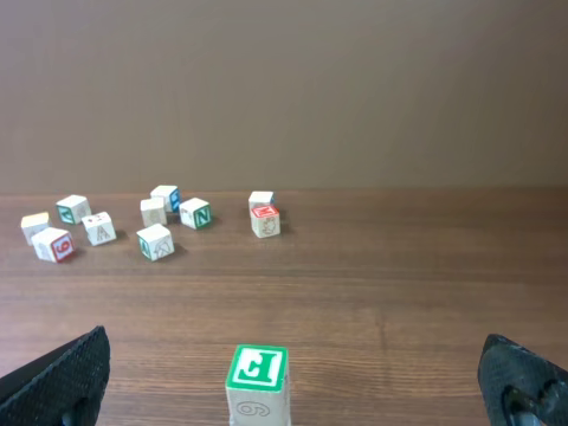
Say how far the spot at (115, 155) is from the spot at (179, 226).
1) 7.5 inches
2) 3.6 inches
1)
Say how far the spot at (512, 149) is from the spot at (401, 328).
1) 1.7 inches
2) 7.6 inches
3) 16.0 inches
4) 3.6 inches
3)
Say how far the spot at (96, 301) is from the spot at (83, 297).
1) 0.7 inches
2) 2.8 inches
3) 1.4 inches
1)
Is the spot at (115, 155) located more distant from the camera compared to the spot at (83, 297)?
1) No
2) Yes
2)
